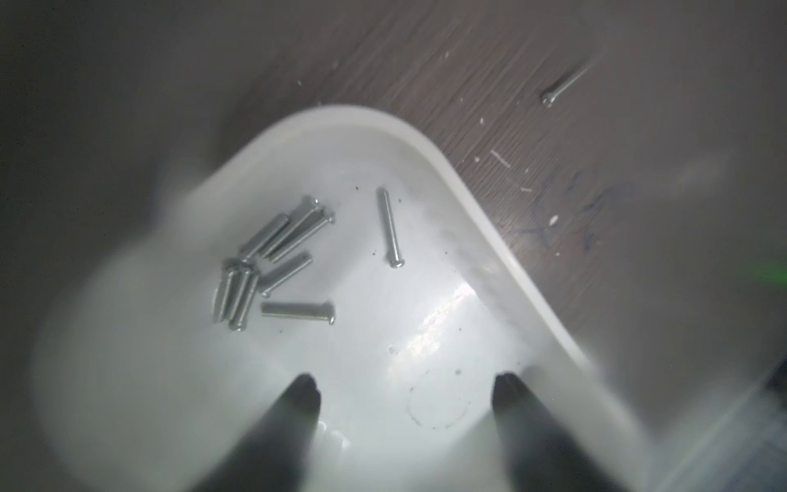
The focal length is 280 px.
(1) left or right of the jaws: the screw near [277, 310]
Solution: Left.
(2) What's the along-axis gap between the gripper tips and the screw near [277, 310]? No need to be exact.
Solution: 7 cm.
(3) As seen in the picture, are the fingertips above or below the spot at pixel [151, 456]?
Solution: Above.
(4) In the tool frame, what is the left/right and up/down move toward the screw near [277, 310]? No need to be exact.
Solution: 7 cm left, 2 cm down.
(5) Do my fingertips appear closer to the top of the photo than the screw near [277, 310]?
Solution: No.
